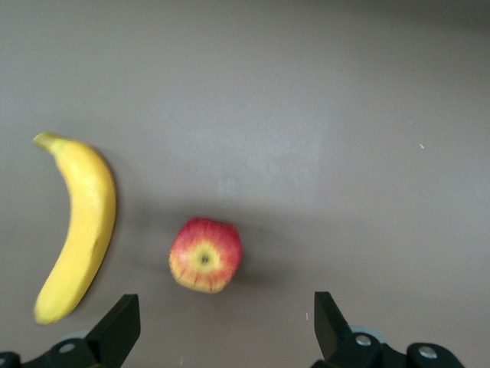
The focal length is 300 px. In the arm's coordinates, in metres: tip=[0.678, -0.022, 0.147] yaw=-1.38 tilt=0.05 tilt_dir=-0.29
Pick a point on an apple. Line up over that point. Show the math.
Apple: at (207, 251)
Going straight down, the gripper lands at: (233, 251)
Error right in the picture ≈ -0.023 m
Error up in the picture ≈ 0.001 m
Picture right, in the arm's axes = (cos(yaw), sin(yaw)) = (cos(-1.38), sin(-1.38)) = (0.190, -0.982)
Picture up, in the arm's axes = (-sin(yaw), cos(yaw)) = (0.982, 0.190)
Move = error right × picture right + error up × picture up = -0.023 × (0.190, -0.982) + 0.001 × (0.982, 0.190) = (-0.003, 0.023) m
Target = tip + move = (0.678, -0.022) + (-0.003, 0.023) = (0.675, 0.001) m
Distance to move = √((-0.003)² + 0.023²) = 0.023 m
Lined up already (within 0.02 m)? 0.023 ≥ 0.02, so no
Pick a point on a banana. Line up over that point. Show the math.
Banana: at (86, 172)
Going straight down, the gripper lands at: (233, 251)
Error right in the picture ≈ -0.142 m
Error up in the picture ≈ 0.074 m
Picture right, in the arm's axes = (cos(yaw), sin(yaw)) = (cos(-1.38), sin(-1.38)) = (0.190, -0.982)
Picture up, in the arm's axes = (-sin(yaw), cos(yaw)) = (0.982, 0.190)
Move = error right × picture right + error up × picture up = -0.142 × (0.190, -0.982) + 0.074 × (0.982, 0.190) = (0.046, 0.154) m
Target = tip + move = (0.678, -0.022) + (0.046, 0.154) = (0.724, 0.132) m
Distance to move = √(0.046² + 0.154²) = 0.161 m
Lined up already (within 0.02 m)? 0.161 ≥ 0.02, so no
